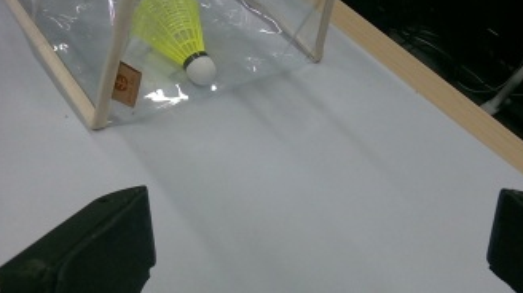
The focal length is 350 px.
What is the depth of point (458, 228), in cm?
29.8
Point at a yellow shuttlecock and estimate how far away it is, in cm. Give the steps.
Pixel: (166, 19)
Edges: (165, 55), (198, 14)
Size in the image = sqrt((198 - 165)**2 + (55 - 14)**2) = 53 px
Real size ~ 4.9 cm
Distance from the camera = focal length * real size / size in the image = 350 * 4.9 / 53 = 32.4 cm
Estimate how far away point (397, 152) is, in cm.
33.8
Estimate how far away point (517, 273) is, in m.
0.082
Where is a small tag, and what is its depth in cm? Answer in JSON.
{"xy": [128, 78], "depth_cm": 25.7}
